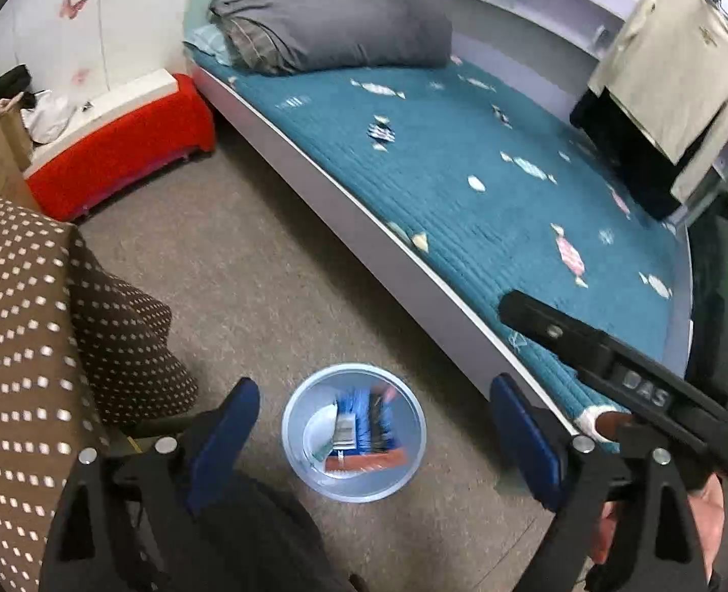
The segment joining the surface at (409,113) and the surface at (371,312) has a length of 0.580 m.
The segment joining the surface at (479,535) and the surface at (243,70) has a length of 1.551 m.
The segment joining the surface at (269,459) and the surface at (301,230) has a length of 0.711 m.
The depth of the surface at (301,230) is 1.016 m.
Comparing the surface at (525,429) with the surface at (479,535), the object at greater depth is the surface at (479,535).
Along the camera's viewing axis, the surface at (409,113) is 0.744 m out.
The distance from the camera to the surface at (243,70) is 0.757 m.
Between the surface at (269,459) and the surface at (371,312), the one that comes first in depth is the surface at (269,459).
